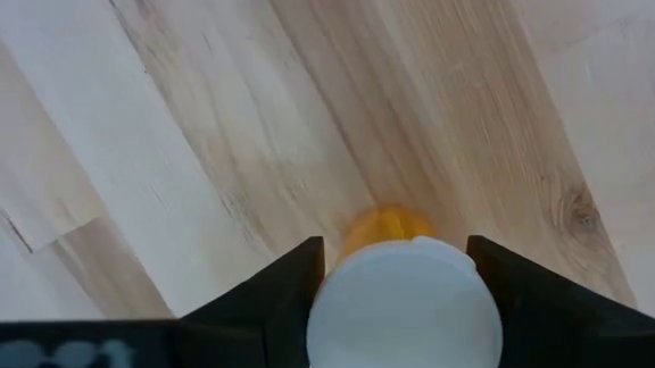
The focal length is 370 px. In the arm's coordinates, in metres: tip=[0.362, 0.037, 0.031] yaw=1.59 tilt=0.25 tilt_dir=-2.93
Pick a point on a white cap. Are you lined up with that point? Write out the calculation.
White cap: pixel (404, 311)
Going straight down, the gripper lands at: (400, 254)
Offset right in the picture ≈ -0.001 m
Offset up in the picture ≈ -0.005 m
Picture right, in the arm's axes = (cos(yaw), sin(yaw)) = (cos(1.59), sin(1.59)) = (-0.019, 1.000)
Picture up, in the arm's axes = (-sin(yaw), cos(yaw)) = (-1.000, -0.019)
Move = offset right × picture right + offset up × picture up = -0.001 × (-0.019, 1.000) + (-0.005) × (-1.000, -0.019) = (0.005, -0.001) m
New position = tip + move = (0.362, 0.037) + (0.005, -0.001) = (0.367, 0.036) m
Distance to move = √(0.005² + (-0.001)²) = 0.005 m
Lined up (within 0.02 m)? 0.005 < 0.02, so yes
